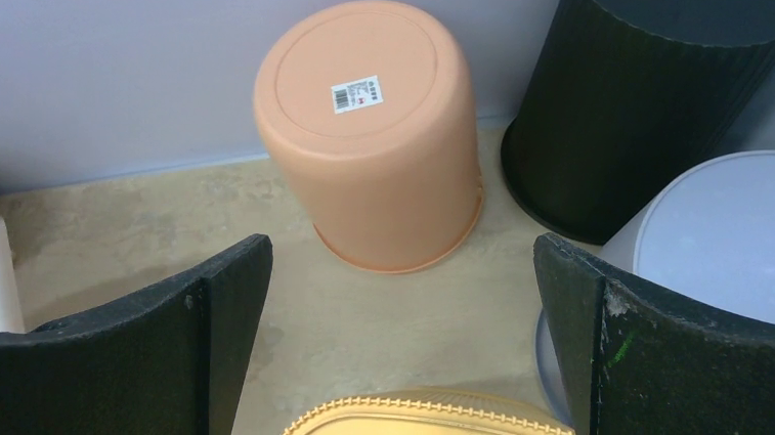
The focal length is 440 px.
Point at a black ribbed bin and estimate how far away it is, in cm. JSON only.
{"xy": [680, 19], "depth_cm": 33.5}
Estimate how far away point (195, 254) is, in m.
0.607
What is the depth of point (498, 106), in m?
0.642
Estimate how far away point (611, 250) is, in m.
0.320
